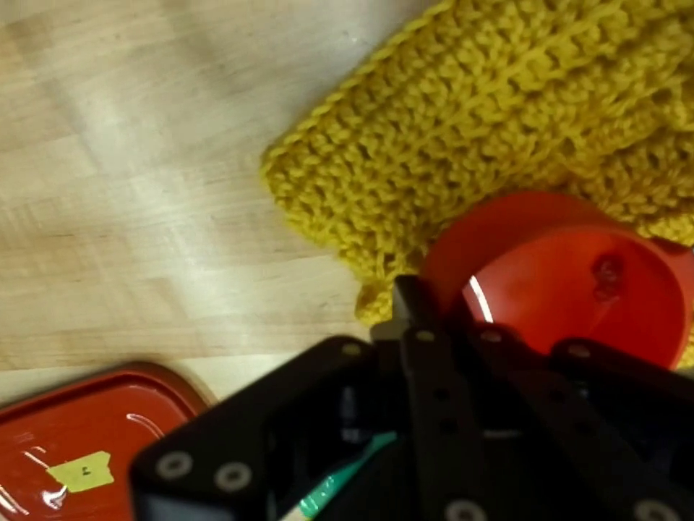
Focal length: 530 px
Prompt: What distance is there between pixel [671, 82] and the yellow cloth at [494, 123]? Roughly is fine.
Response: 45 millimeters.

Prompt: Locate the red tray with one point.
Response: [66, 442]

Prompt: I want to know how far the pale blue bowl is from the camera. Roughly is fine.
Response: Not visible.

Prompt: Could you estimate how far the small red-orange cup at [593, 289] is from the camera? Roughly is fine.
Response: 184 millimeters.

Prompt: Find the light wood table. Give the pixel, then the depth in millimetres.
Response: [125, 181], 258 millimeters

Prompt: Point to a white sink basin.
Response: Can't see any white sink basin.

